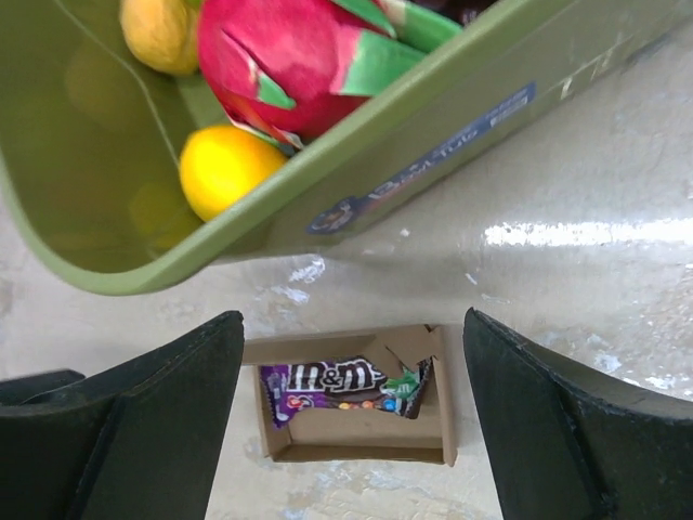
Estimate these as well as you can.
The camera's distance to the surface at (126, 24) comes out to 275mm.
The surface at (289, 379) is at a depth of 288mm.
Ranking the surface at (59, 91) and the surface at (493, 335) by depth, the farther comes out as the surface at (59, 91).
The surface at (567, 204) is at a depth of 247mm.
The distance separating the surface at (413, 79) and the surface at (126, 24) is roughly 257mm.
